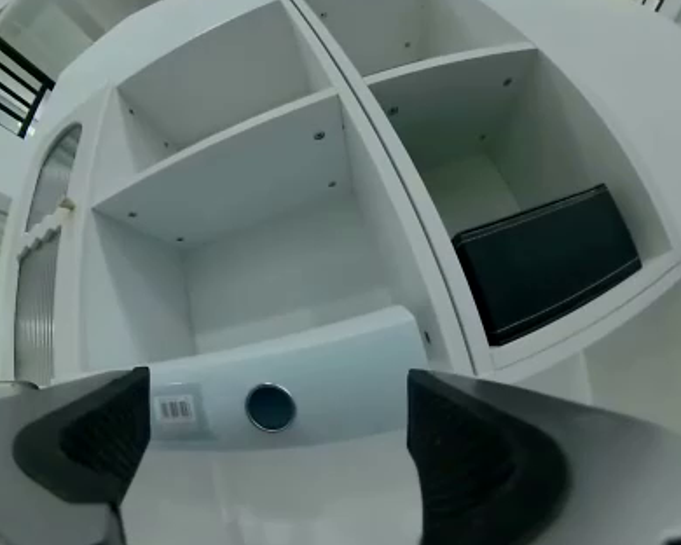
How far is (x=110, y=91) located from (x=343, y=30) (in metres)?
0.510

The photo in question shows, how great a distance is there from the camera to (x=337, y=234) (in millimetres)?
488

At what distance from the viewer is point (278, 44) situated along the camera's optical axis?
0.423 m

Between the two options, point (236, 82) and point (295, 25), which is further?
point (236, 82)

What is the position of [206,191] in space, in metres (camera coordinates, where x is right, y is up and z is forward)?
(-0.198, 0.123, 0.349)

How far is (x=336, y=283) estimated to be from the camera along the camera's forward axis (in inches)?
18.53

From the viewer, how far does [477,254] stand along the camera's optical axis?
8.60 inches

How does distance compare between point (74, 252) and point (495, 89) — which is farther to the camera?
point (495, 89)

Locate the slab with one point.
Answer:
(308,397)

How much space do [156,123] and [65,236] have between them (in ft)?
1.285

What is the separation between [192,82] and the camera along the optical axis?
1.406 ft

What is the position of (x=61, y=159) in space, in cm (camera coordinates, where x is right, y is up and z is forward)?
(-54.0, 22.1, 30.8)

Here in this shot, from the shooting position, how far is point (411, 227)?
0.226 m

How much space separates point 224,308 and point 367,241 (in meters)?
0.301

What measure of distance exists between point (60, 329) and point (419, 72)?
22.14 inches

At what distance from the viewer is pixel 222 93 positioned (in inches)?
18.98

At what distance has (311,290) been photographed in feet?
1.545

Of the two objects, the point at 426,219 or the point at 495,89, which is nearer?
the point at 426,219
